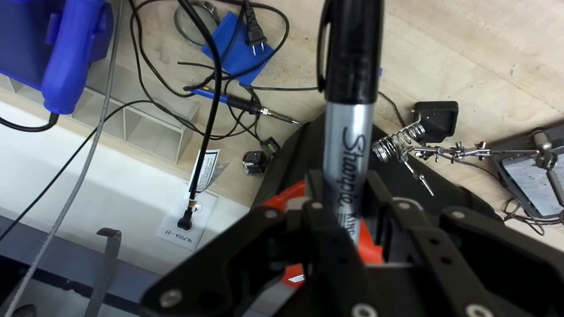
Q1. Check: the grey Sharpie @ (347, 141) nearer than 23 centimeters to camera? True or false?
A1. true

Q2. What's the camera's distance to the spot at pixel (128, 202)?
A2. about 58.2 centimeters

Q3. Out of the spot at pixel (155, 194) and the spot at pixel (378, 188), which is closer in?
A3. the spot at pixel (378, 188)

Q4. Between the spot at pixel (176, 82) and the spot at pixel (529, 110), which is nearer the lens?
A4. the spot at pixel (529, 110)

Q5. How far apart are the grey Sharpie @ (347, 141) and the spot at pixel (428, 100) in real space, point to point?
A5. about 35.2 centimeters

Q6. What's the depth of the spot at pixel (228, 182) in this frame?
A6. about 66.2 centimeters

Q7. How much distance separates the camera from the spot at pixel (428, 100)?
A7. about 44.5 centimeters

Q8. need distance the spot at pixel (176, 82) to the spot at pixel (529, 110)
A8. about 51.3 centimeters

